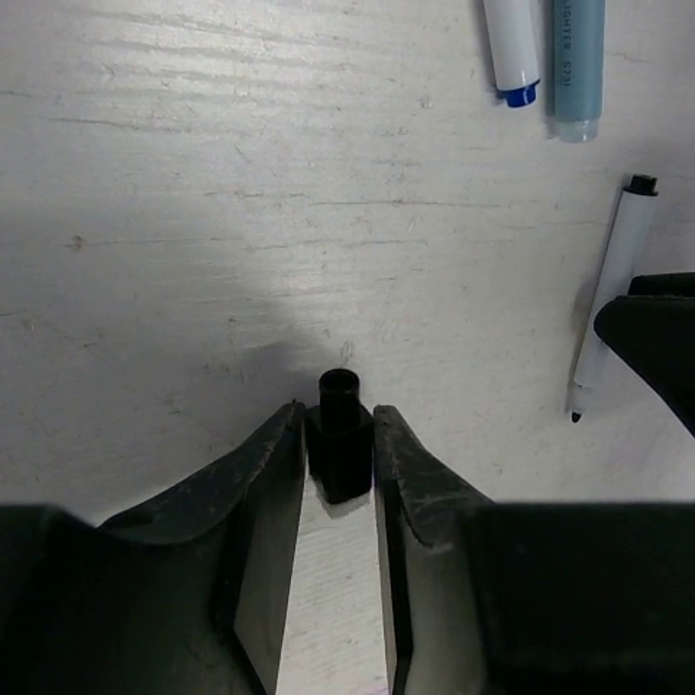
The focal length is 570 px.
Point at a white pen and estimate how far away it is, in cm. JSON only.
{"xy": [623, 242], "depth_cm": 18.3}
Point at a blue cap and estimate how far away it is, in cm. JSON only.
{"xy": [521, 97], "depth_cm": 13.3}
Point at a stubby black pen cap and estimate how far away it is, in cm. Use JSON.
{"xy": [336, 442], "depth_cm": 12.8}
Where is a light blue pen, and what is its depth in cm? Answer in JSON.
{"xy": [574, 65], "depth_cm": 13.6}
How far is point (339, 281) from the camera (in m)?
0.140
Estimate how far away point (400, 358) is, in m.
0.160
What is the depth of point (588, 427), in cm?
22.2
